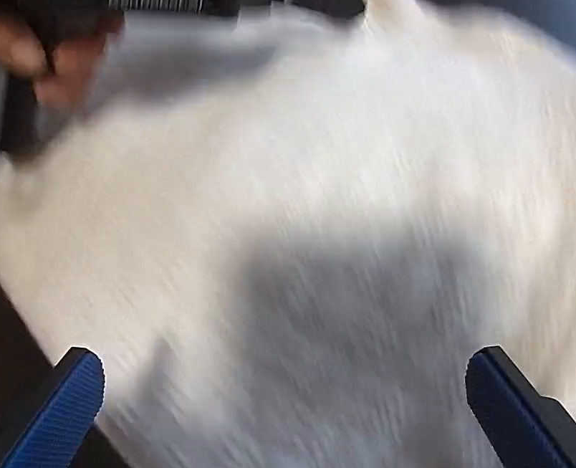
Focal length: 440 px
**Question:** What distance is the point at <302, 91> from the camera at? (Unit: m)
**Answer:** ~0.188 metres

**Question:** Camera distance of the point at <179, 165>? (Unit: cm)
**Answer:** ~19.3 centimetres

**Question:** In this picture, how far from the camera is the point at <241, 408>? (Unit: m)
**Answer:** ~0.157 metres

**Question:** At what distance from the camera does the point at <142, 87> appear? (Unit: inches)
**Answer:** ~9.0 inches

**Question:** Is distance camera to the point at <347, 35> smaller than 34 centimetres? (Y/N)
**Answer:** Y

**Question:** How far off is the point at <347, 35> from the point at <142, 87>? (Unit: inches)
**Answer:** ~4.5 inches

